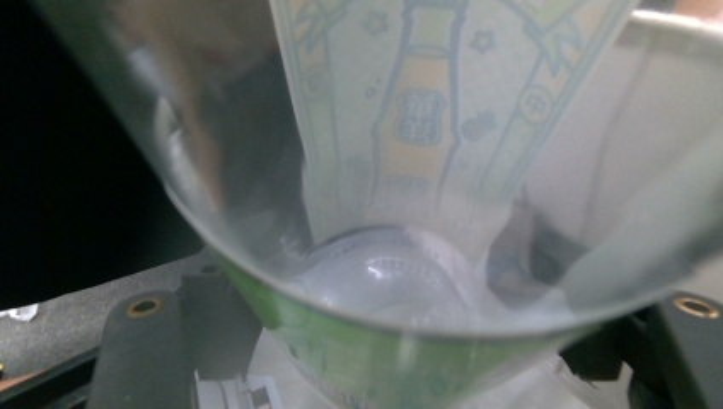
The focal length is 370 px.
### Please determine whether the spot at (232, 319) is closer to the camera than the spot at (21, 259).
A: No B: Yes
B

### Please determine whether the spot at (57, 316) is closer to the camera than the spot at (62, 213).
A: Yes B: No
B

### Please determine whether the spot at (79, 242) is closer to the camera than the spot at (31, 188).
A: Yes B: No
B

